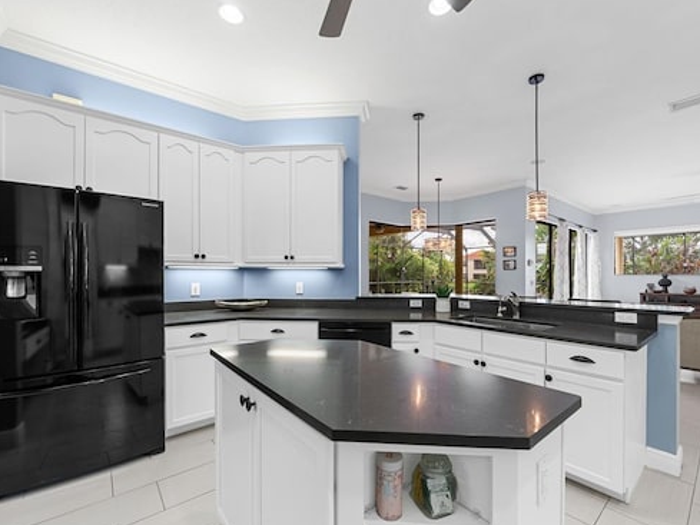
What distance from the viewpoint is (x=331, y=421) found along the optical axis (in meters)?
0.90

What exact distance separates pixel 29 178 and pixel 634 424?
4.07m

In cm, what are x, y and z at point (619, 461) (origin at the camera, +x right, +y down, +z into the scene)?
(147, 108, 190)

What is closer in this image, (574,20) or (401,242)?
(574,20)

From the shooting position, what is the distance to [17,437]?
205 centimetres

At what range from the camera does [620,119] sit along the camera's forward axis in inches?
146

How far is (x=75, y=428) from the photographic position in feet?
7.25

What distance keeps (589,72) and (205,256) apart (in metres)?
3.57

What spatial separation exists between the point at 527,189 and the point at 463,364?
4655mm

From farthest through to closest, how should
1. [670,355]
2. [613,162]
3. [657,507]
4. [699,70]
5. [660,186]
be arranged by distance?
[660,186], [613,162], [699,70], [670,355], [657,507]

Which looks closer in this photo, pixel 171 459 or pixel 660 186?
pixel 171 459

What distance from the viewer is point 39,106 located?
8.09ft

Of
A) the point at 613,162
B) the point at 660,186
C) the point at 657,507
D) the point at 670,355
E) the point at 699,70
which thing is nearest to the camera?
the point at 657,507

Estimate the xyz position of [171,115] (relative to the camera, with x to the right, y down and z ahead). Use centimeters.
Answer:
(-164, -135, 338)

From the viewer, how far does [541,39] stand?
2.48 meters

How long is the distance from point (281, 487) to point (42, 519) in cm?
169

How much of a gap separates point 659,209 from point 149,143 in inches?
384

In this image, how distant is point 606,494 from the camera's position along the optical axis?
199 centimetres

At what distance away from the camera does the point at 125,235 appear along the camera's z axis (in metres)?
2.43

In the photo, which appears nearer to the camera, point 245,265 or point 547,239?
point 245,265

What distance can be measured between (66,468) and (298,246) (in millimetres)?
2211

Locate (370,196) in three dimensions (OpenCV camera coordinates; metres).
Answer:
(0.41, -1.33, 7.25)

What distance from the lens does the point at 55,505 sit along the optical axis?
1996 millimetres
